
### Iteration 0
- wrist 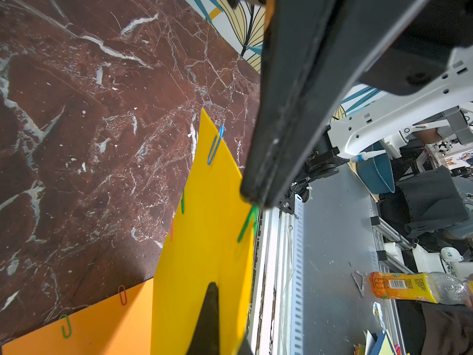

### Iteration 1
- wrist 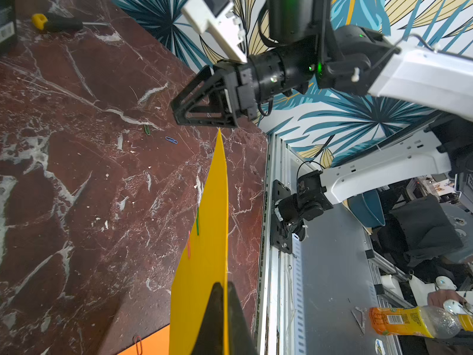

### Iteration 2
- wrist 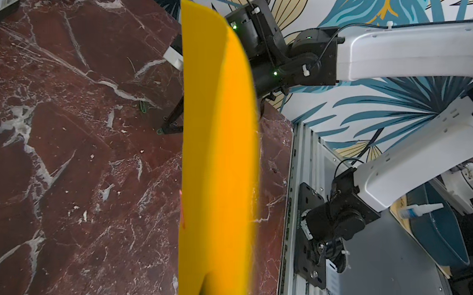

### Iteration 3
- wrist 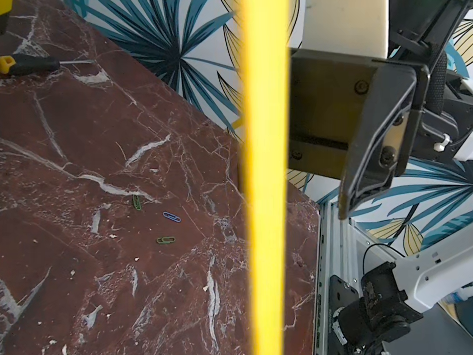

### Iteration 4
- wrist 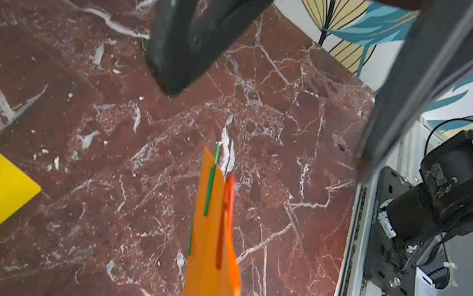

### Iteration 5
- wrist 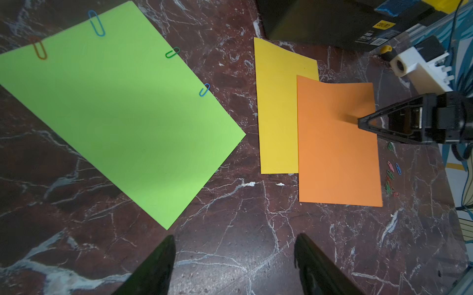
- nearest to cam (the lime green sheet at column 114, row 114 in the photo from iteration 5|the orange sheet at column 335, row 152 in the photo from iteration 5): the lime green sheet
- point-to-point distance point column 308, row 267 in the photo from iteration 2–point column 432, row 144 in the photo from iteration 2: 278 millimetres
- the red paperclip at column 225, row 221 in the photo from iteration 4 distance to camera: 94 millimetres
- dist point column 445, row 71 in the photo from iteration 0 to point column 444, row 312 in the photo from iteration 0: 1054 millimetres
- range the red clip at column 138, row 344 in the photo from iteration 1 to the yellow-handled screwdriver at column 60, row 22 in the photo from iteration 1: 536 millimetres
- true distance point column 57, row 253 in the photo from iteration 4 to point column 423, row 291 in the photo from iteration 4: 434 millimetres
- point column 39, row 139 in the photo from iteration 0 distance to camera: 219 millimetres
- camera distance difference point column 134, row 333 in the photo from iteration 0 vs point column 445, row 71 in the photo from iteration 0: 136 millimetres
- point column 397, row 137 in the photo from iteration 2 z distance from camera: 792 millimetres
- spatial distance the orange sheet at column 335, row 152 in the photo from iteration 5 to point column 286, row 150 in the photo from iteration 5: 114 millimetres
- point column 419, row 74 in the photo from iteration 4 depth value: 73 millimetres
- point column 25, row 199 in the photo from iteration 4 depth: 275 millimetres
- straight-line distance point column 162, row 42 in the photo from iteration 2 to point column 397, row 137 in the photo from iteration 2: 654 millimetres
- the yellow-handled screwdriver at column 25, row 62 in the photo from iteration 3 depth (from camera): 508 millimetres
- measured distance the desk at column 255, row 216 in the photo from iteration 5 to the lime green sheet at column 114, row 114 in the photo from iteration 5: 203 millimetres
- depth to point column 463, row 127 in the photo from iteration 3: 270 millimetres
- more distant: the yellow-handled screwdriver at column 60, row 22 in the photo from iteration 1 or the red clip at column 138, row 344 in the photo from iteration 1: the yellow-handled screwdriver
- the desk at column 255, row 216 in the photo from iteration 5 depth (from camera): 225 millimetres
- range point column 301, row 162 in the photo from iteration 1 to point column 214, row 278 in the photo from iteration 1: 763 millimetres
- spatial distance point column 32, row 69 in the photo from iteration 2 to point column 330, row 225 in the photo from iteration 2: 546 millimetres
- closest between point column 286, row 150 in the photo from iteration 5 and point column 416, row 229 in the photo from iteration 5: point column 286, row 150 in the photo from iteration 5
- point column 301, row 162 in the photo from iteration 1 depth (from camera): 807 millimetres
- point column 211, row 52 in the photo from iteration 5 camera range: 238 millimetres
